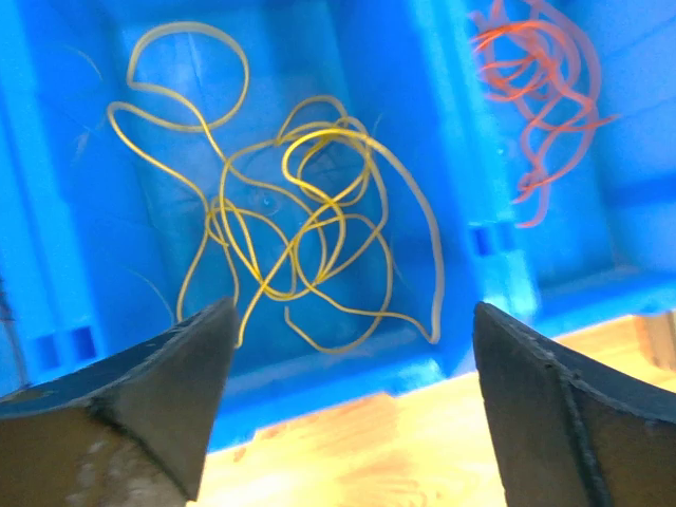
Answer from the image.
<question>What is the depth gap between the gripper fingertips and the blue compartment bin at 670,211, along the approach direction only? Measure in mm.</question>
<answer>101 millimeters</answer>
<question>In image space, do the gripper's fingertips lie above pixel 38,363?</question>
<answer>yes</answer>
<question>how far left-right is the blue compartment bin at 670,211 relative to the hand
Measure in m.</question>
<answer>right by 0.178 meters</answer>
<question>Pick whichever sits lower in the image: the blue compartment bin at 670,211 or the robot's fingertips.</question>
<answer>the robot's fingertips</answer>
